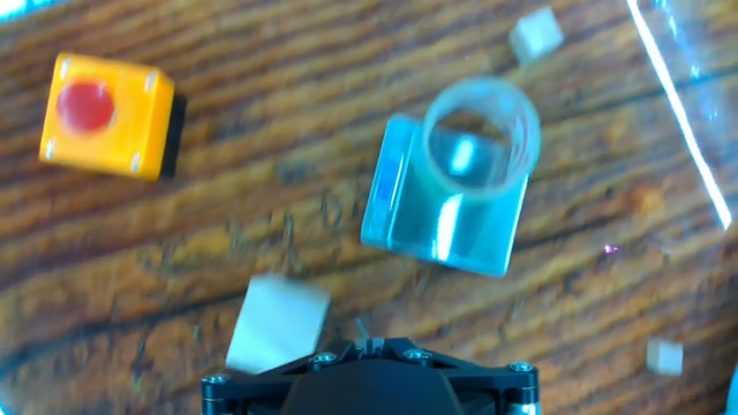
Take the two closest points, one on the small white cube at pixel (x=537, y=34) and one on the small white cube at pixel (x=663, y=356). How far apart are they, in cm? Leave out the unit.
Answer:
25.5
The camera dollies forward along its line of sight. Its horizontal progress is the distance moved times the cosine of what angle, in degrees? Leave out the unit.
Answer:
87
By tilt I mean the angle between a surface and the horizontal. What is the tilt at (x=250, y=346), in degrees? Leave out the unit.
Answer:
10
